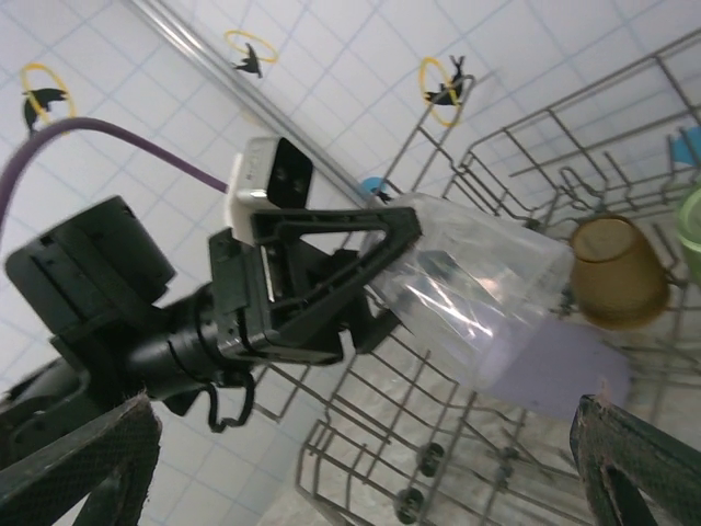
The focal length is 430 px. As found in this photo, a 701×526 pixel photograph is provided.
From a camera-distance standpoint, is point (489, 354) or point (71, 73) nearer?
point (489, 354)

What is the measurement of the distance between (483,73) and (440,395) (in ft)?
1.328

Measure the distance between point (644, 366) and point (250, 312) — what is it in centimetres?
32.5

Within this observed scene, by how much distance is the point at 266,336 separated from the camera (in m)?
0.184

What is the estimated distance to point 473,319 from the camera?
0.170 meters

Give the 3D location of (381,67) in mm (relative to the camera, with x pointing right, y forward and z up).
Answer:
(38, 597, 274)

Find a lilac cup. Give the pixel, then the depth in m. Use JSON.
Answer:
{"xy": [559, 367], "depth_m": 0.311}

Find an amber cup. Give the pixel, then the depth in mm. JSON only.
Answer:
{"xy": [619, 269], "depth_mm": 317}

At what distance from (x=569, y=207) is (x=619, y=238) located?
29.0cm

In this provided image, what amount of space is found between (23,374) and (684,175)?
88.7 cm

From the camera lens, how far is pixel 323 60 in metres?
0.645

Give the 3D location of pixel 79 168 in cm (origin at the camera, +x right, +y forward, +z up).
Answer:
(-44.2, 68.1, 15.3)

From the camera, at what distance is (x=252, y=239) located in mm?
206

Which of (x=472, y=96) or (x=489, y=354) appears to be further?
(x=472, y=96)

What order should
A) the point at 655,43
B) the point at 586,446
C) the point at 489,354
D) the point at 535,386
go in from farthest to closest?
the point at 655,43 > the point at 535,386 > the point at 489,354 > the point at 586,446

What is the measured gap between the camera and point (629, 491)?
0.264 ft

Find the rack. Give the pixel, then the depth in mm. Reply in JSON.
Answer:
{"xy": [515, 141], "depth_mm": 554}

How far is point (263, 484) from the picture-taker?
764mm

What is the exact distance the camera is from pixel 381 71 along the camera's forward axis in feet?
1.976

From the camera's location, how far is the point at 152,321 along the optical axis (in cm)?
24.6
